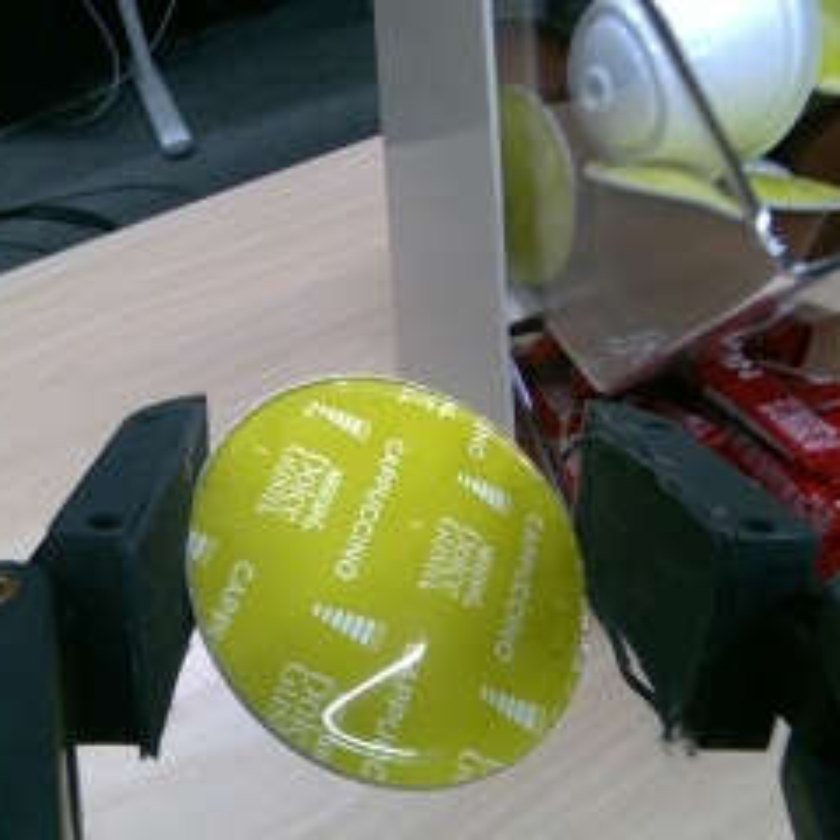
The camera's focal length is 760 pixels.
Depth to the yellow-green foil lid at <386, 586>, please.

about 89 millimetres

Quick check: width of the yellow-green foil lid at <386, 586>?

about 48 millimetres

